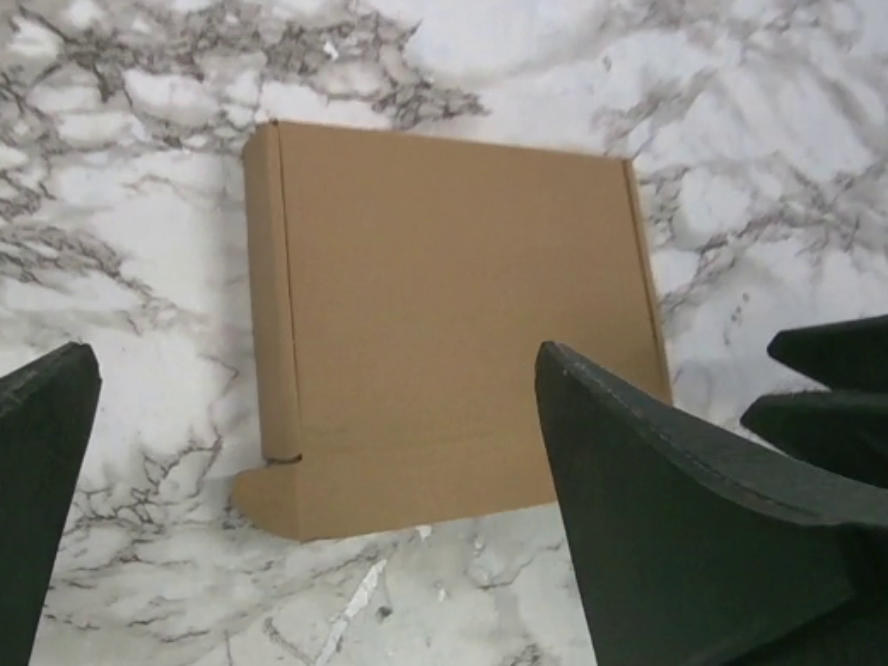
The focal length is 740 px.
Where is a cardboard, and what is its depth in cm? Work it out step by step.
Position in the image: (446, 251)
Edges: (449, 517), (460, 142)
Size in pixels = √((460 − 449)² + (517 − 142)²) = 375 px
Physical size ≈ 16.0 cm
Depth = focal length × physical size ÷ size in pixels = 740 × 16.0 ÷ 375 = 31.6 cm
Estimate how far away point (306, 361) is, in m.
0.278
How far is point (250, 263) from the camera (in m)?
0.304
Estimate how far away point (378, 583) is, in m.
0.305
